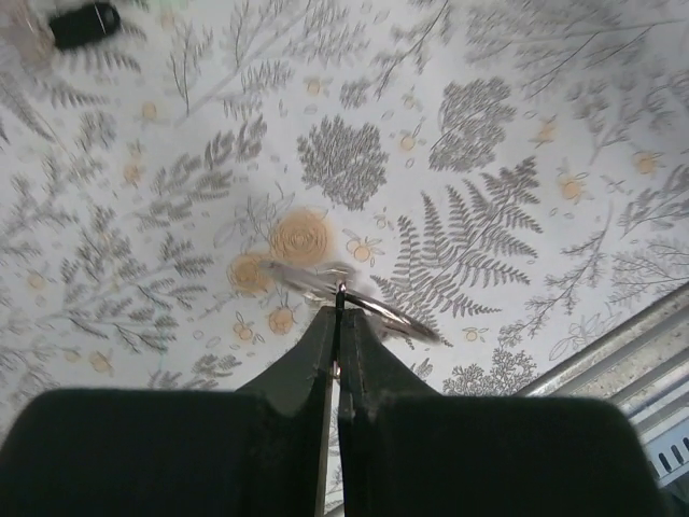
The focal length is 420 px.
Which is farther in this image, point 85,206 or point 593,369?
point 593,369

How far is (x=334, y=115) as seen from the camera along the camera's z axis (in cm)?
27.6

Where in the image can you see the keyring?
(371, 305)

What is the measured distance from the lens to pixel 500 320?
0.301 meters

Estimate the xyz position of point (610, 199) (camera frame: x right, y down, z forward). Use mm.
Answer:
(189, -46, 297)

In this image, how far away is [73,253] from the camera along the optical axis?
0.273 meters

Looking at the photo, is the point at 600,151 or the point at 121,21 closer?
the point at 121,21

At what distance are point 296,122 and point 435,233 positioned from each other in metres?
0.120

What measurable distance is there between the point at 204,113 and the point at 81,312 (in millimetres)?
156

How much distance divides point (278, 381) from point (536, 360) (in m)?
0.277

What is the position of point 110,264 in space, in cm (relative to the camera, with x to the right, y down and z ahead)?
(-15.7, 0.0, 27.6)

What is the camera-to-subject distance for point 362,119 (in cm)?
27.8

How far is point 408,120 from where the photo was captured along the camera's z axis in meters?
0.280

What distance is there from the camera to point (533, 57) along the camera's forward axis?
0.925 ft

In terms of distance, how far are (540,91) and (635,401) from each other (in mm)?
243

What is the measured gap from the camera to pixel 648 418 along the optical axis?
31.8 cm

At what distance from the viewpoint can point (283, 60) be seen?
10.63 inches
